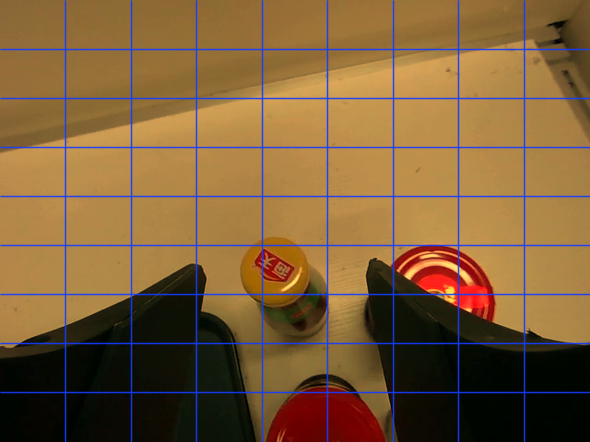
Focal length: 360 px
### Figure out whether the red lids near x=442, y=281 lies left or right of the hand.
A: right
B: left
A

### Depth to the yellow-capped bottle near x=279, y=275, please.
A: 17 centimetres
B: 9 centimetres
A

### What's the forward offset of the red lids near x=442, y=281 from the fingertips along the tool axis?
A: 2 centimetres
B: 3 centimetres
B

